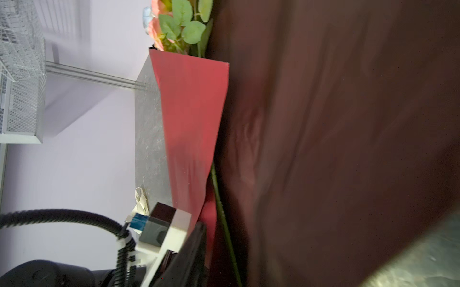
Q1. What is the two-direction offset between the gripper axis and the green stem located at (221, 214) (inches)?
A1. 0.5 inches to the left, 3.9 inches down

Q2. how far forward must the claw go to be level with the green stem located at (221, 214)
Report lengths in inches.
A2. About 3.6 inches

